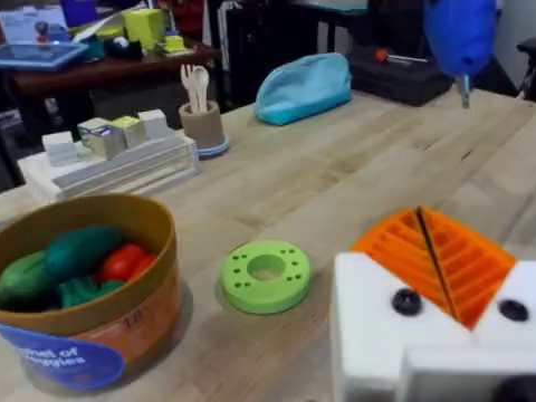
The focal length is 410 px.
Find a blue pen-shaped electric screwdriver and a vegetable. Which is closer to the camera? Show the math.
Blue pen-shaped electric screwdriver: at (458, 22), depth ≈ 24.6 cm
Vegetable: at (78, 249), depth ≈ 30.0 cm
Compare the depths: 24.6 < 30.0
Answer: blue pen-shaped electric screwdriver
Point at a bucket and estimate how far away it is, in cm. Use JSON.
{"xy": [88, 344], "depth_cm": 27.2}
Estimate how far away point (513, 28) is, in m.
2.345
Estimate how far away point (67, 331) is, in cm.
25.8
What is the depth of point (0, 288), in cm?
28.3
